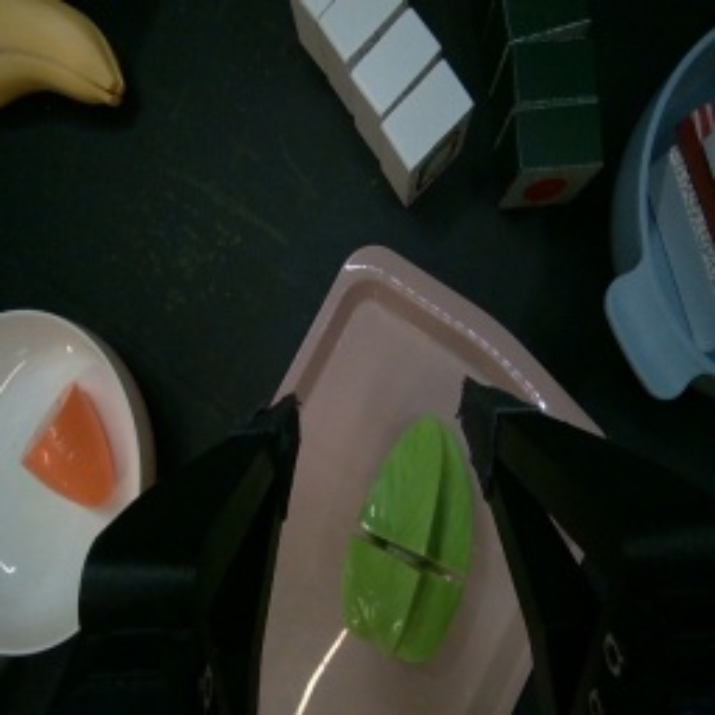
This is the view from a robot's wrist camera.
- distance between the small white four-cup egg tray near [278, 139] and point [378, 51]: can't see any small white four-cup egg tray
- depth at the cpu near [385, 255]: cpu not visible
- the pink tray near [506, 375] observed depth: 24 centimeters
